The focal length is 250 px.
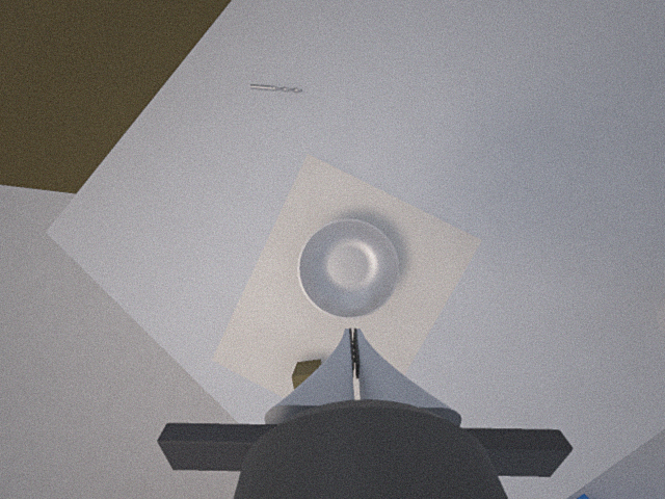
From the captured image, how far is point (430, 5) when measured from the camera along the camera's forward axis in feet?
1.095

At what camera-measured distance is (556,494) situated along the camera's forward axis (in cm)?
38.3

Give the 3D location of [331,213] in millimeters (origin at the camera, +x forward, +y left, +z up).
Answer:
(367, 1, 53)

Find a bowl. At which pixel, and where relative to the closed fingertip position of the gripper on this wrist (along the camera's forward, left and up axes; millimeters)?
[348,268], offset (241, -14, 15)

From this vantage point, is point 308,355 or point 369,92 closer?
point 369,92

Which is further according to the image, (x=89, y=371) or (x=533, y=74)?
(x=89, y=371)

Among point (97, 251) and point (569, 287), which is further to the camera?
point (97, 251)

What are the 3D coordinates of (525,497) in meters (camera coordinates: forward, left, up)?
(0.387, -0.300, -0.386)

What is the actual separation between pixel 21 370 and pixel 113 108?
1.777m

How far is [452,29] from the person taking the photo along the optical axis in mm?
334

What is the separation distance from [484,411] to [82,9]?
816mm

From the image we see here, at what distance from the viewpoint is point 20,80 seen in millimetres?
347

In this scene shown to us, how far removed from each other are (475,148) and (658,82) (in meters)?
0.237

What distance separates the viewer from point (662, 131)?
0.327m

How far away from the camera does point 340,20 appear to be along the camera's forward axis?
1.129 feet

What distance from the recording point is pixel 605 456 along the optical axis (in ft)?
1.219

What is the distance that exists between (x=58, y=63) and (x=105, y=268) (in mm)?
308

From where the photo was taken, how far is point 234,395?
409 mm
